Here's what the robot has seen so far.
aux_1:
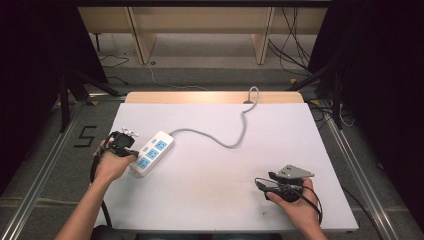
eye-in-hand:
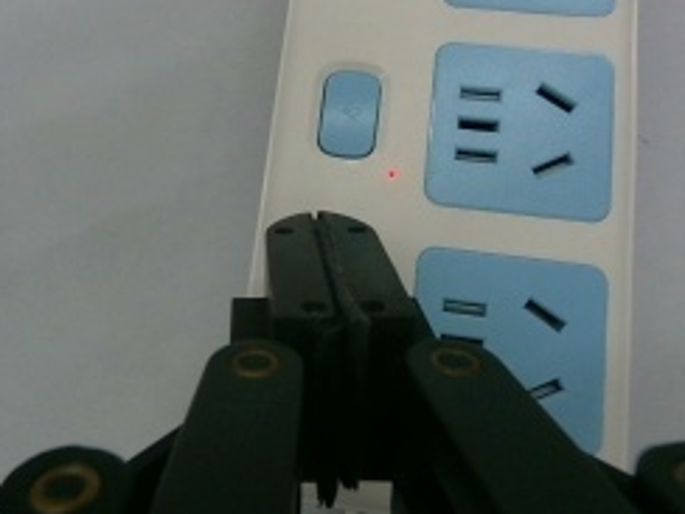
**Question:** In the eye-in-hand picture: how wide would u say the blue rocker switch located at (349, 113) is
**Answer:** ~1.1 cm

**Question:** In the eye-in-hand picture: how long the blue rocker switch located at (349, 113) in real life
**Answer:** ~1.8 cm

